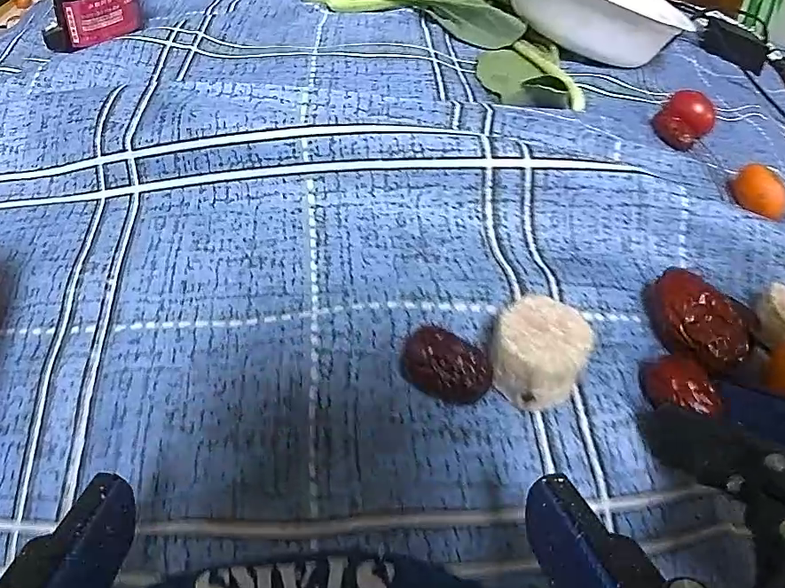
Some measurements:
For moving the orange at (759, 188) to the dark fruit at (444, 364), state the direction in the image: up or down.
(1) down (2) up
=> (1) down
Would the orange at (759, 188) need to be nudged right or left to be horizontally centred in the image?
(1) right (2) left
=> (2) left
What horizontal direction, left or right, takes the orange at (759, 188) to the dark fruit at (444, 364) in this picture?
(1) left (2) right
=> (1) left
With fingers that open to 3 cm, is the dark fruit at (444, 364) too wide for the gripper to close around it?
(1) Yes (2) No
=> (2) No
